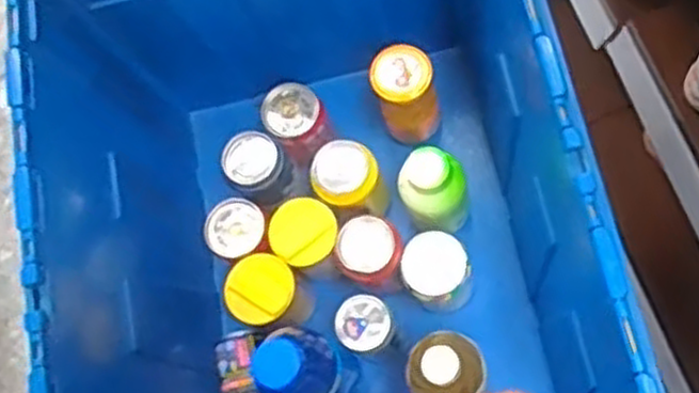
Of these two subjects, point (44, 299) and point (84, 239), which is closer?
point (44, 299)

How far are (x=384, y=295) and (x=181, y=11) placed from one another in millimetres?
334

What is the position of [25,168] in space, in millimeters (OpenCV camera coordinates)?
(-237, -21, 636)

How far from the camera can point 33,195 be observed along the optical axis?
639mm

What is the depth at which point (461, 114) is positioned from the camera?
88.3 centimetres

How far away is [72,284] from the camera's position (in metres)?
0.77

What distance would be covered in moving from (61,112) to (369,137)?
1.060 ft

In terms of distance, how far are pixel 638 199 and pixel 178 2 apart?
66.4 cm

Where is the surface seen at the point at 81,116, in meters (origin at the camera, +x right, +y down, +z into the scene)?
(-0.220, -0.066, 0.709)

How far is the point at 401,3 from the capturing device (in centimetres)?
81.6

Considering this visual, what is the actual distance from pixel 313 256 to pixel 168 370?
186 mm

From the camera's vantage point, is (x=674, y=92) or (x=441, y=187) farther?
(x=674, y=92)

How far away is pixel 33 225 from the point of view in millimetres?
632

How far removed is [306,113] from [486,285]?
0.26 metres

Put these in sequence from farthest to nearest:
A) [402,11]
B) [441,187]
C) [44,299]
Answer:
[402,11] → [441,187] → [44,299]

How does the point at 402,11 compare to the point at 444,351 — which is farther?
the point at 402,11

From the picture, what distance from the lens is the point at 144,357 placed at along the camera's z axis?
2.650 ft

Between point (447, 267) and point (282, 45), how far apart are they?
11.47 inches

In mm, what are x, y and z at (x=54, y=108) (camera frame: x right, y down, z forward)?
(-231, -70, 681)

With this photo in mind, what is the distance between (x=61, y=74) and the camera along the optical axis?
679mm

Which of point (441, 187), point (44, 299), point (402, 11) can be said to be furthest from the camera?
point (402, 11)

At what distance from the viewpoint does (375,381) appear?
2.723 ft

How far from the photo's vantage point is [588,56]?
3.401ft
